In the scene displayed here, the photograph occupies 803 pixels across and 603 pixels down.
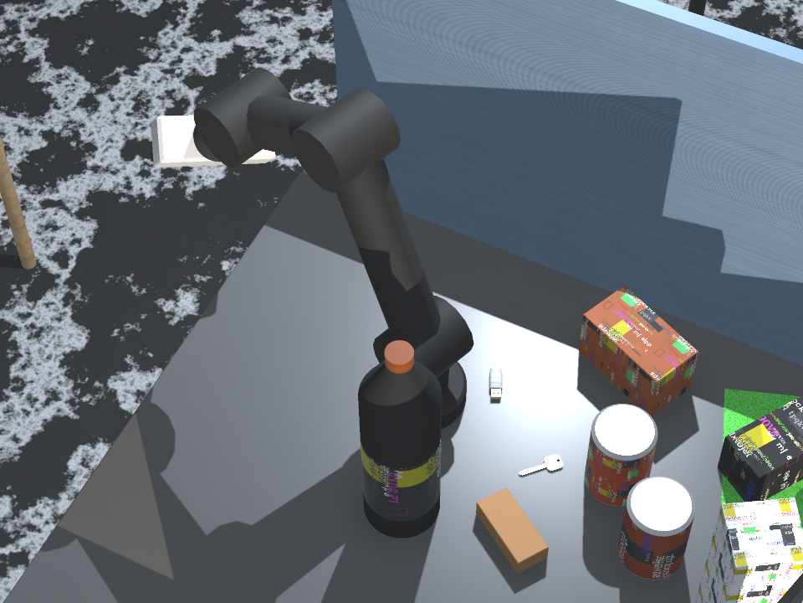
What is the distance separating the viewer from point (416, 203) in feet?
8.24

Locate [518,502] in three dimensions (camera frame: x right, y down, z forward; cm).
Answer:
(13.4, 23.2, 206.5)

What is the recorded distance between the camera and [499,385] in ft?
7.05

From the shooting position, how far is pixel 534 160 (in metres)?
2.32

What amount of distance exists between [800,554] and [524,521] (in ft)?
1.15

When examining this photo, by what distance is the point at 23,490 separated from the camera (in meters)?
3.15

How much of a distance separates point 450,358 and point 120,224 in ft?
5.20

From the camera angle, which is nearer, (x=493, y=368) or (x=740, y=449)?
(x=740, y=449)

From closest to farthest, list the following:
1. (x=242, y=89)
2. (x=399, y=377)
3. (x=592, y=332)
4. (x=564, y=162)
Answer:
(x=399, y=377)
(x=242, y=89)
(x=592, y=332)
(x=564, y=162)

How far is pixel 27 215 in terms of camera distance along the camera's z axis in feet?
11.50

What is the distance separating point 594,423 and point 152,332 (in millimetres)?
1504

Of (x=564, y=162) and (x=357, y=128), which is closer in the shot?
(x=357, y=128)

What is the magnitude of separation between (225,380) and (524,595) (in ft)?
1.49

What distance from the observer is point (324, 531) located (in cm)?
204.5

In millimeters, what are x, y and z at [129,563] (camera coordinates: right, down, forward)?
(-307, 295, 2024)

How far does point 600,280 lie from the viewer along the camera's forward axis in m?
2.45

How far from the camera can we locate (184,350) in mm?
2193
